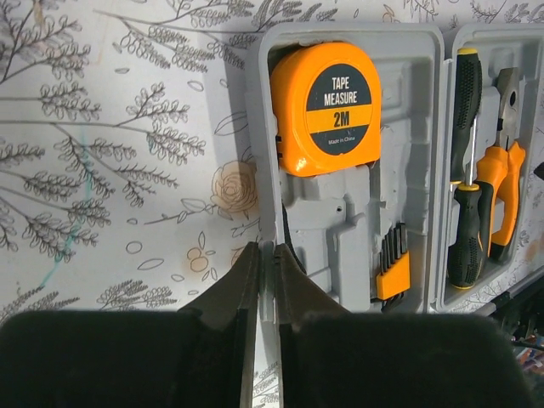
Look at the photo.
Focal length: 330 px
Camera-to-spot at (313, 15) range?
163 mm
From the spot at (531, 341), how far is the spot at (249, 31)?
504 mm
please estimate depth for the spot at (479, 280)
286 mm
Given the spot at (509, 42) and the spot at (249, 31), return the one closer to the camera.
the spot at (249, 31)
